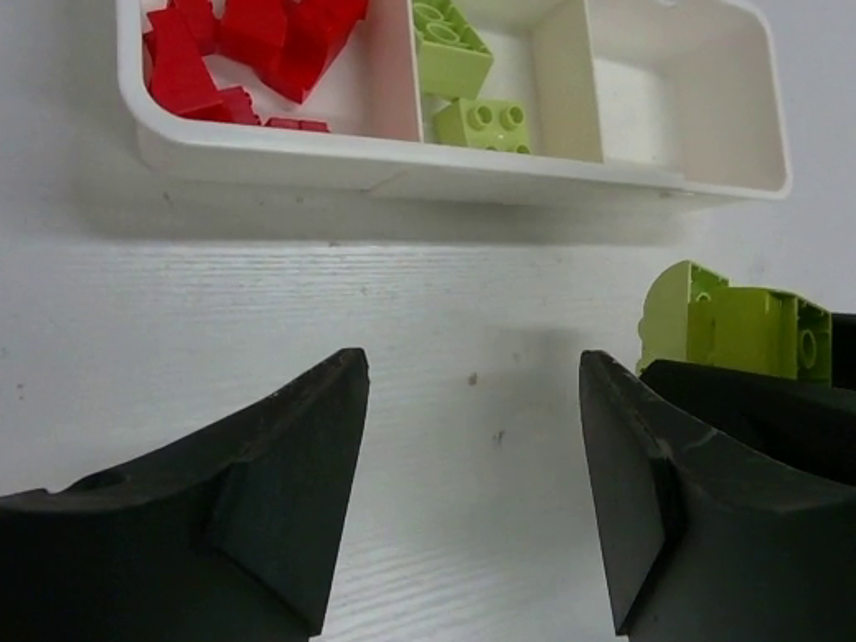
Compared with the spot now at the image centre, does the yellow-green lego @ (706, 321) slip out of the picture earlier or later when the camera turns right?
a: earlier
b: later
b: later
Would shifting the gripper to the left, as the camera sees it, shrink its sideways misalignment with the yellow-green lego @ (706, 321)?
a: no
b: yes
a: no
